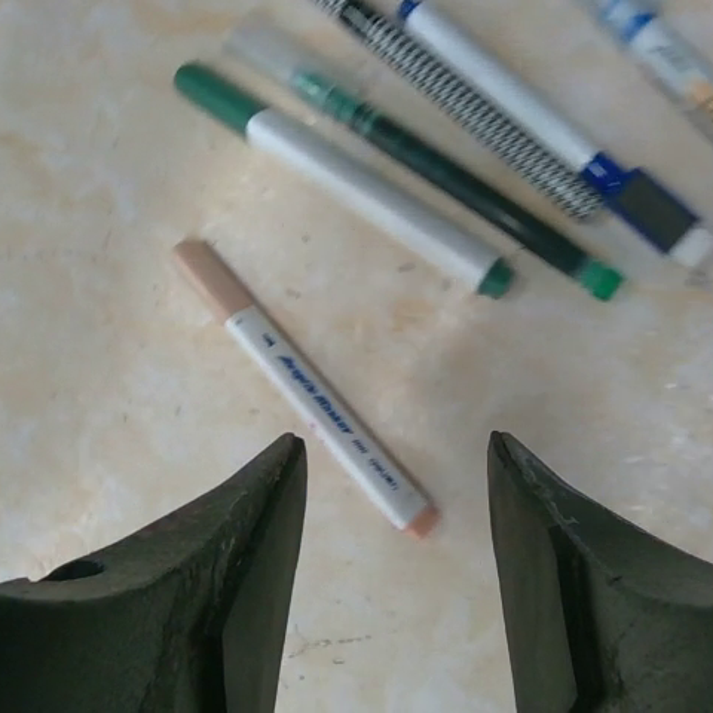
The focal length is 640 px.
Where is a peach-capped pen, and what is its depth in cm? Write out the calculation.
Location: (337, 427)
Edges: (179, 243), (427, 532)
Apparent size = √((427 − 179)² + (532 − 243)²) = 381 px
Actual size ≈ 12.5 cm
Distance = focal length × actual size ÷ apparent size = 640 × 12.5 ÷ 381 = 21.0 cm
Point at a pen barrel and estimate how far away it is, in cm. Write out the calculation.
Location: (403, 216)
Edges: (252, 119), (492, 274)
Apparent size = √((492 − 252)² + (274 − 119)²) = 286 px
Actual size ≈ 8.7 cm
Distance = focal length × actual size ÷ apparent size = 640 × 8.7 ÷ 286 = 19.5 cm
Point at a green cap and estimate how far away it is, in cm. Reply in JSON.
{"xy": [202, 85], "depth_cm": 19.9}
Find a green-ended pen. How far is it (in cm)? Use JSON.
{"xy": [263, 45], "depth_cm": 20.1}
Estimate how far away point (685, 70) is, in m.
0.167
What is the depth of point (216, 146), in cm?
21.0
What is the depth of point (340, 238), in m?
0.204
